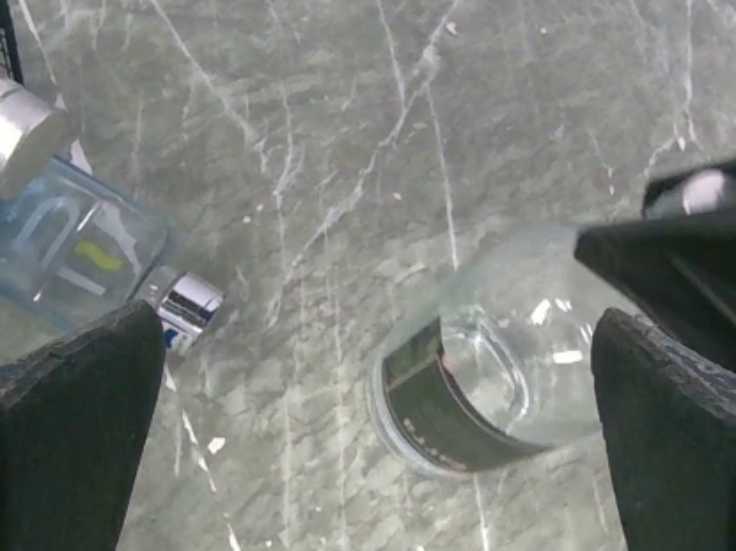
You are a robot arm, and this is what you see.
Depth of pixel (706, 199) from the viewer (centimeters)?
23.7 cm from the camera.
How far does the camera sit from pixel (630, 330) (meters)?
Around 0.126 m.
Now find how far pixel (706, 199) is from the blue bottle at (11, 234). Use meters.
Estimated: 0.266 m.
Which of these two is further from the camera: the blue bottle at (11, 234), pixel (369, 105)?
Pixel (369, 105), I'd say.
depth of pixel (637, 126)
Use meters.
0.549 m or so.
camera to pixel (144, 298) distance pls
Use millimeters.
It's 331 mm away.
